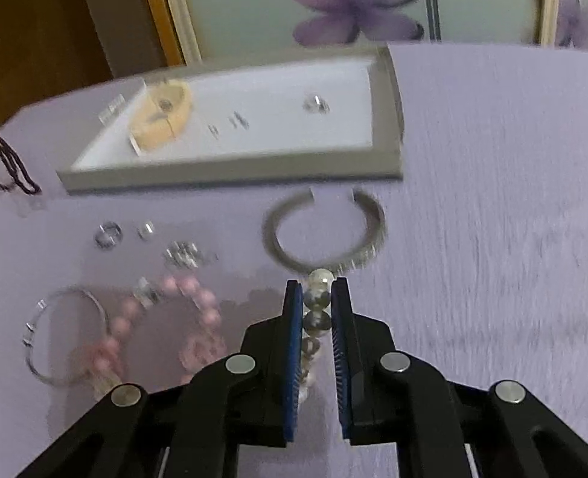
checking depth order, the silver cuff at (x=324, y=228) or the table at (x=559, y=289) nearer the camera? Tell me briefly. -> The table is the nearer one.
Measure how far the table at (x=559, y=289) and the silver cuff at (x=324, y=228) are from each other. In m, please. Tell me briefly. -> Roughly 0.141m.
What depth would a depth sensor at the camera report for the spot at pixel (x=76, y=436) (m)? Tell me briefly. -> Roughly 0.055m from the viewpoint.
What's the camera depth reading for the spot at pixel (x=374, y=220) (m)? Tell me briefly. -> It's about 0.219m away.
